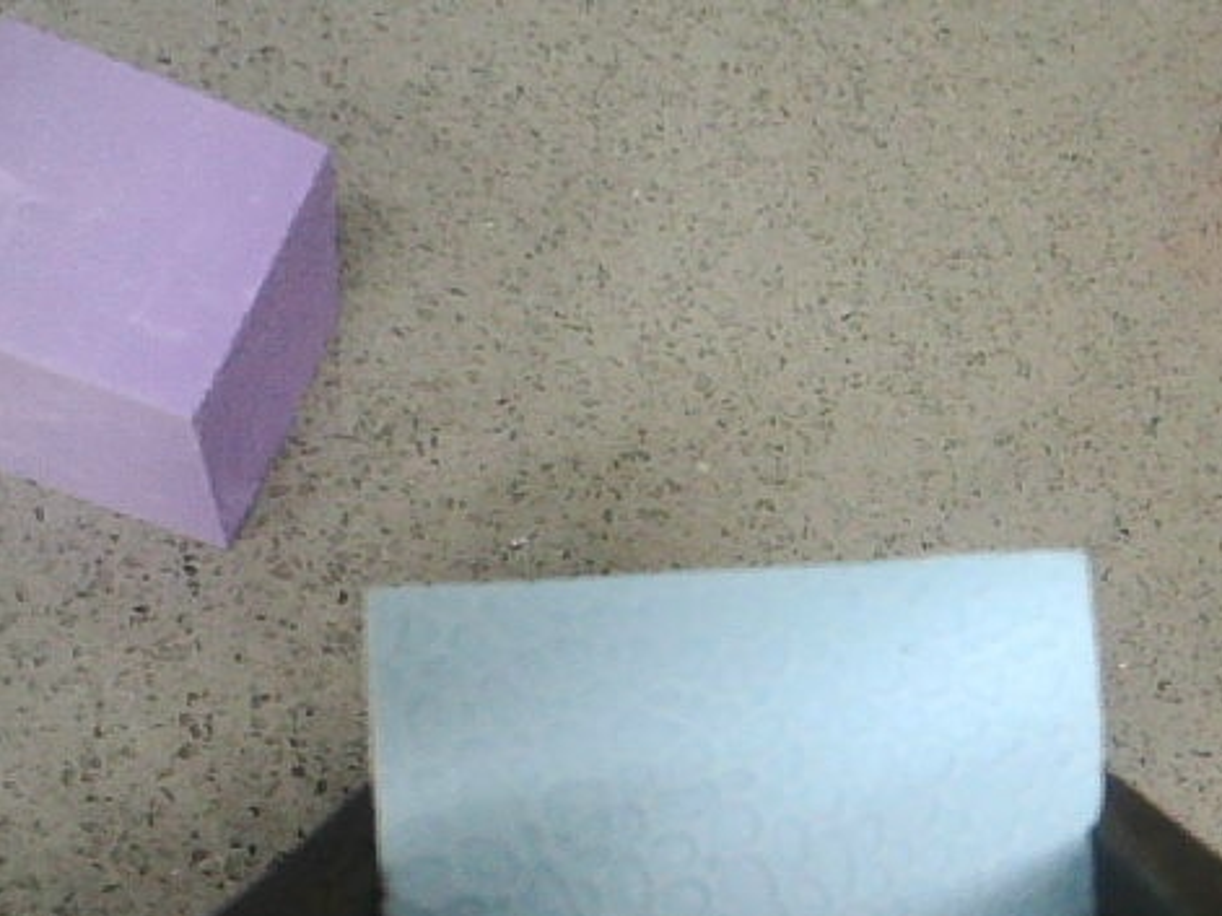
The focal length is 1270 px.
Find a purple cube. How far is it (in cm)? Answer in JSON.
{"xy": [128, 253], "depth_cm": 21.3}
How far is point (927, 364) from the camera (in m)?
0.325
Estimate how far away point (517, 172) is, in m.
0.310
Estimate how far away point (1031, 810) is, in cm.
10.3
